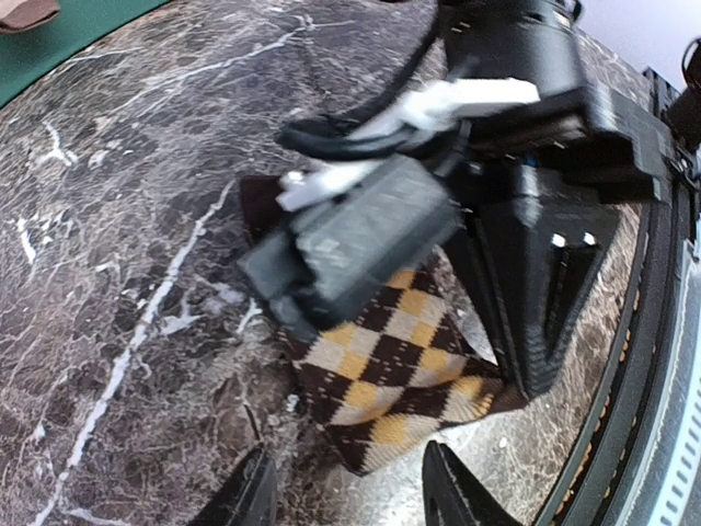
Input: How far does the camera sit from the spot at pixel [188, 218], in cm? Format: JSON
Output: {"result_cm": 19.2}
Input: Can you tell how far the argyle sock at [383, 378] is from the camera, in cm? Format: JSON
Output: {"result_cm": 15.9}
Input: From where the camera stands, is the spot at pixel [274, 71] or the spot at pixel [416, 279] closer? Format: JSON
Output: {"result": "spot at pixel [416, 279]"}
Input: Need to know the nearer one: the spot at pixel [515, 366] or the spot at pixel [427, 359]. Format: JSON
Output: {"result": "spot at pixel [515, 366]"}
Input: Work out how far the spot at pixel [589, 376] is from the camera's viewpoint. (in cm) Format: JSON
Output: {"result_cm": 18.0}
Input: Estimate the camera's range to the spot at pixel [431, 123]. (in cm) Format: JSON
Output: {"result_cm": 8.5}
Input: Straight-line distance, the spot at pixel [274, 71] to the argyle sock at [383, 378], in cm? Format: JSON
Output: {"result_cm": 22.7}
